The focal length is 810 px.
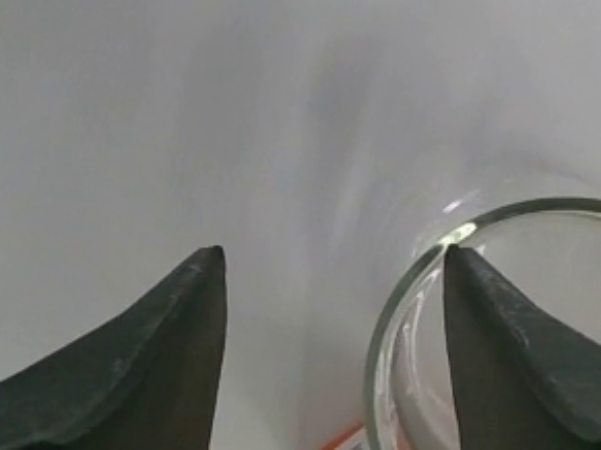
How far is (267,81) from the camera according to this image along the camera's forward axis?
0.283m

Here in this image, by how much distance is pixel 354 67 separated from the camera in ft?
0.903

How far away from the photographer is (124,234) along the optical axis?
29.6 centimetres

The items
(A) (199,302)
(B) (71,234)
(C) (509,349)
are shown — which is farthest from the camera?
(B) (71,234)

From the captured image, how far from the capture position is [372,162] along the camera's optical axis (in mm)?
275

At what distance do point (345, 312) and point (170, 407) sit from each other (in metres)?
0.178

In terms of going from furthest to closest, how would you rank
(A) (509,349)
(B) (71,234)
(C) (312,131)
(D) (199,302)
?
1. (B) (71,234)
2. (C) (312,131)
3. (D) (199,302)
4. (A) (509,349)

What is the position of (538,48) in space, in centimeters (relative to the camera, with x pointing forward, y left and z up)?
(26.1, -7.9, 5.9)

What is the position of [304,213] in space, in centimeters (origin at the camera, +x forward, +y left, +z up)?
(28.0, -0.2, 0.4)

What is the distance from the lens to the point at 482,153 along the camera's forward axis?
26.6cm

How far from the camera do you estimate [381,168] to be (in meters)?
0.274

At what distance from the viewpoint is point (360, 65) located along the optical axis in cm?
27.5

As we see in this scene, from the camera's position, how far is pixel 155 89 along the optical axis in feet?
0.960

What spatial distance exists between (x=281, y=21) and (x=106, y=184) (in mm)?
87

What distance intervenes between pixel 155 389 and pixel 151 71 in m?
0.214

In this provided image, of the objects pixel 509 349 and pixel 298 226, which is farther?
pixel 298 226

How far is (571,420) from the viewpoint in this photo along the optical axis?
74 millimetres

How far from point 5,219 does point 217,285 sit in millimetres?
195

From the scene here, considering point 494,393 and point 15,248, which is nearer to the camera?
point 494,393

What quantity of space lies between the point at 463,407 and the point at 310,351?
155mm

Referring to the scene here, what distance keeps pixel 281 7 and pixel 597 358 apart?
213 mm

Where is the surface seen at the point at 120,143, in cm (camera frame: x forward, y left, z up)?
(29.6, 6.5, 3.0)

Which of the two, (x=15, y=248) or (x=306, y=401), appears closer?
(x=306, y=401)
